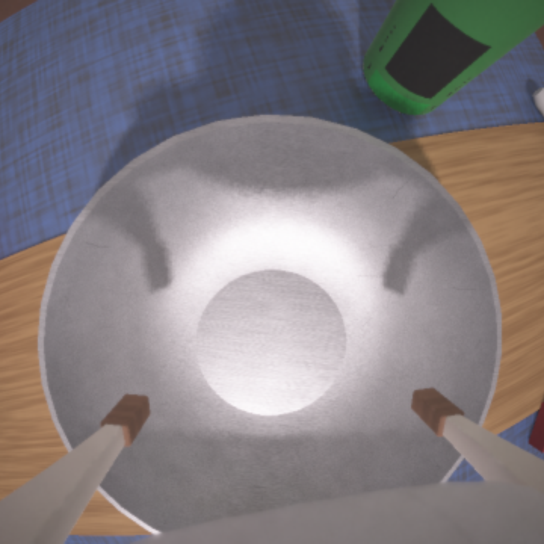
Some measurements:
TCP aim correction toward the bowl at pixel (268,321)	0.2 inches to the left and 0.8 inches up.
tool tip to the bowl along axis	2.3 inches.
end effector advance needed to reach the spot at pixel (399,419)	1.5 inches.
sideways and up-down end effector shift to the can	2.6 inches to the right and 5.5 inches up.
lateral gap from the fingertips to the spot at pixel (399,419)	2.5 inches to the right.
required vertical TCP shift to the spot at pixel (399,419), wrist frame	1.2 inches down.
